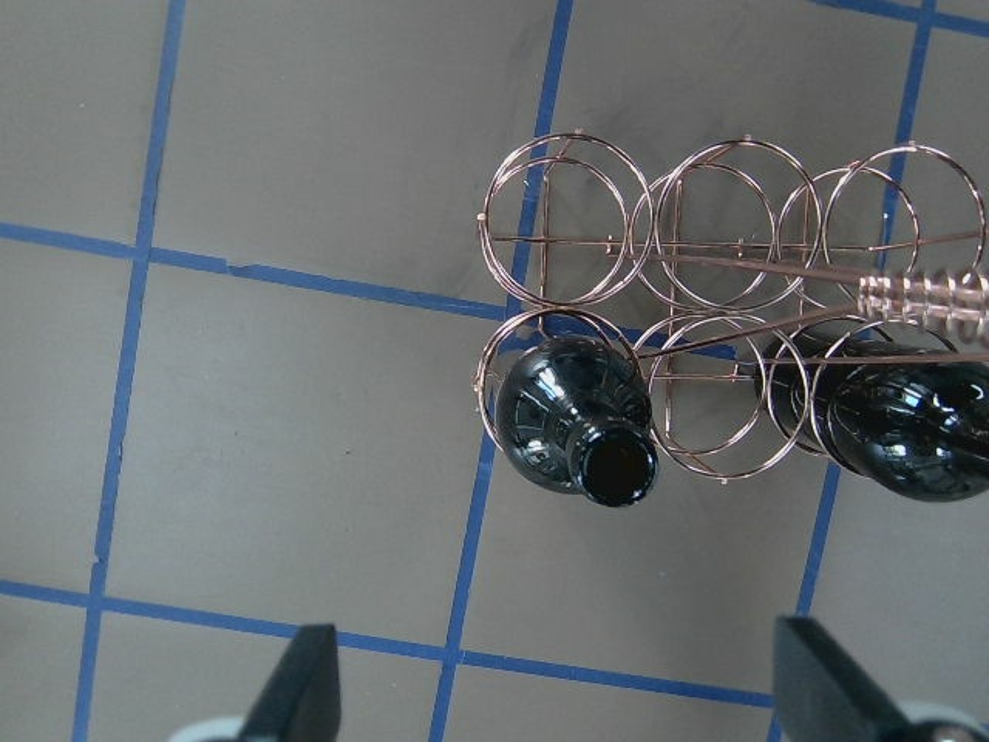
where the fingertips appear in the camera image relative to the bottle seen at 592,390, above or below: below
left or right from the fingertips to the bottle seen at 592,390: right
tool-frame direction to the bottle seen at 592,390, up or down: up
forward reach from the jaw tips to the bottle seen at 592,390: 14.9 cm
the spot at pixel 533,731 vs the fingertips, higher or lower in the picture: lower
